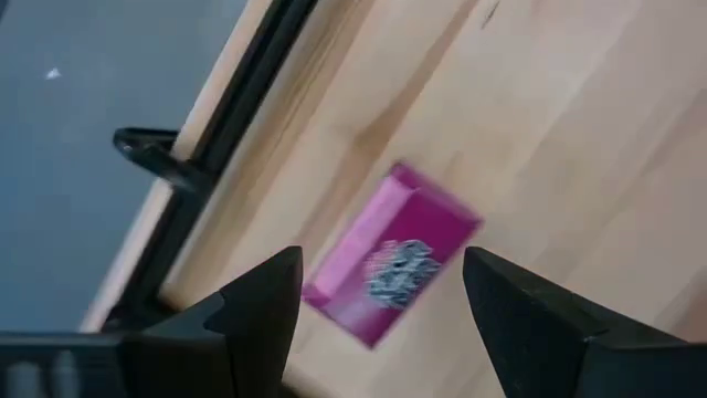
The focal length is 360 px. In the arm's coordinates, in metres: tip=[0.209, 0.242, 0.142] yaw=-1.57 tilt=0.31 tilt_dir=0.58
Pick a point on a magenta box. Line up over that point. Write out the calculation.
Magenta box: pixel (413, 226)
Going straight down, the gripper lands at: (395, 245)
Error right in the picture ≈ 0.007 m
Error up in the picture ≈ 0.007 m
Picture right, in the arm's axes = (cos(yaw), sin(yaw)) = (cos(-1.57), sin(-1.57)) = (0.001, -1.000)
Picture up, in the arm's axes = (-sin(yaw), cos(yaw)) = (1.000, 0.001)
Move = error right × picture right + error up × picture up = 0.007 × (0.001, -1.000) + 0.007 × (1.000, 0.001) = (0.007, -0.007) m
New position = tip + move = (0.209, 0.242) + (0.007, -0.007) = (0.216, 0.235) m
Length of the move = √(0.007² + (-0.007)²) = 0.010 m
Lined up already (within 0.02 m)? 0.010 < 0.02, so yes
